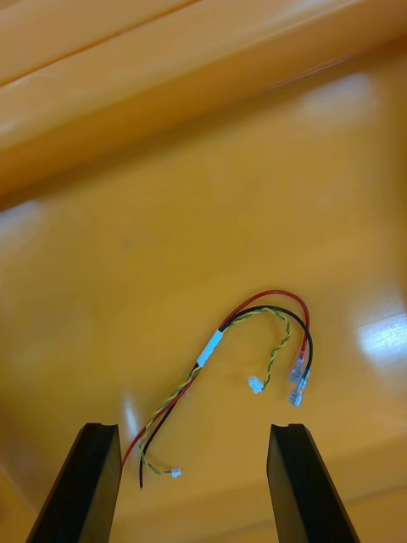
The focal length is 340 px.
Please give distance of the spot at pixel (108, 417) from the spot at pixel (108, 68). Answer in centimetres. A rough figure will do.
They're about 19 cm apart.

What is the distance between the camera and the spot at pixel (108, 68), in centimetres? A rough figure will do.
The spot at pixel (108, 68) sits about 9 cm away.

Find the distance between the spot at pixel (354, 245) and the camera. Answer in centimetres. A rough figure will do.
About 18 cm from the camera.

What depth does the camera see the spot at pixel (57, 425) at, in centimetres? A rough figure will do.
The camera is 21 cm from the spot at pixel (57, 425).

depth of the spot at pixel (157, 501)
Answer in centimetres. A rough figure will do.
Approximately 23 cm.

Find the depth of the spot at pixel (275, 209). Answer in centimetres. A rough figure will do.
I'd say 17 cm.

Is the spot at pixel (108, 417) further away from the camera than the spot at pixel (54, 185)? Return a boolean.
True

